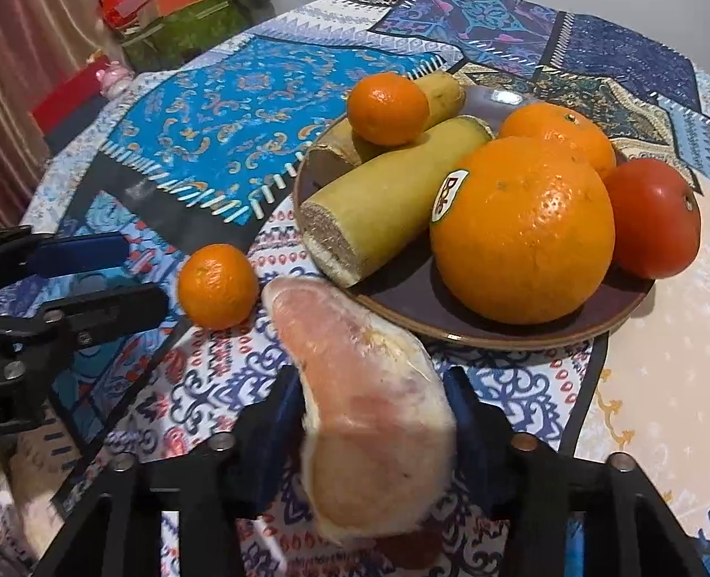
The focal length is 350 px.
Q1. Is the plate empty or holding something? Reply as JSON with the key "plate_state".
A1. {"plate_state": "holding something"}

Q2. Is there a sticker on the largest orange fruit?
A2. Yes, the largest orange fruit has a sticker on it.

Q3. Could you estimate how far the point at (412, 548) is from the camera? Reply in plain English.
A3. I'd say 9.1 cm.

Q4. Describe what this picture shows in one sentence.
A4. Black gripper jaws are around a pale pinkish peeled fruit segment on a patterned tablecloth, beside a dark plate of orange fruits, a red tomato-like fruit and yellow-green stalk pieces.

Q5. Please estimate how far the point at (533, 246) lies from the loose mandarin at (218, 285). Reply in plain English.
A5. About 11.4 cm.

